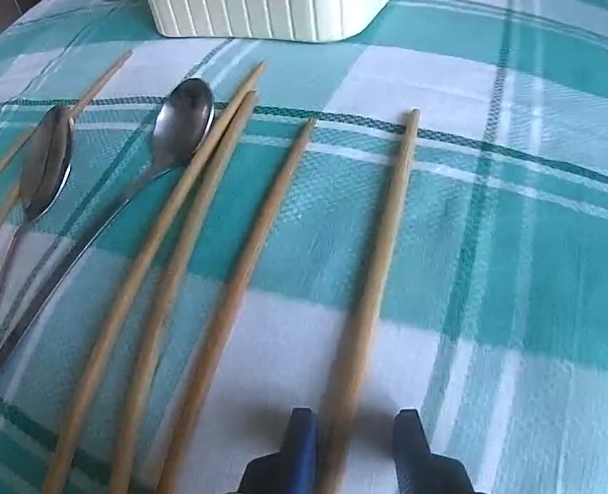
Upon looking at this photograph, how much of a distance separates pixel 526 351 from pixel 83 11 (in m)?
0.500

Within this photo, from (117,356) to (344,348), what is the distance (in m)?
0.082

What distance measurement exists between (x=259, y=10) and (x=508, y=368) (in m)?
0.239

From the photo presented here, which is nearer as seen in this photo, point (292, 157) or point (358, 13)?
point (292, 157)

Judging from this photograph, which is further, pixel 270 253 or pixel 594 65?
pixel 594 65

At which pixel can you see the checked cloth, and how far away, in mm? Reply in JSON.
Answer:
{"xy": [607, 256], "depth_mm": 142}

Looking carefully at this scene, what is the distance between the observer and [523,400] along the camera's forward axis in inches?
4.63

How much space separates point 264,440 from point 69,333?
9.1 centimetres

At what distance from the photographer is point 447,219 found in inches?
6.33

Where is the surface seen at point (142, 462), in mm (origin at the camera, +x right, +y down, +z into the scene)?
(-54, 67, 122)

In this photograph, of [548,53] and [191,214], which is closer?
[191,214]

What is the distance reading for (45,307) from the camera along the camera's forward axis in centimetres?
16.2

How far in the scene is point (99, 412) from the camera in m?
0.133

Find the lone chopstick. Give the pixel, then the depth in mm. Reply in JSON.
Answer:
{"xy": [366, 298], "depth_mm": 145}

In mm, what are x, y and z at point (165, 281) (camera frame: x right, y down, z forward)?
(-52, 12, 158)

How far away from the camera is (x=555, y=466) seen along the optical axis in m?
0.103

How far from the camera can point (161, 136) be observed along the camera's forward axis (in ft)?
0.652

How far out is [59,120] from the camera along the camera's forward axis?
0.203 meters

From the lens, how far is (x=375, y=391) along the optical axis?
12.7 centimetres
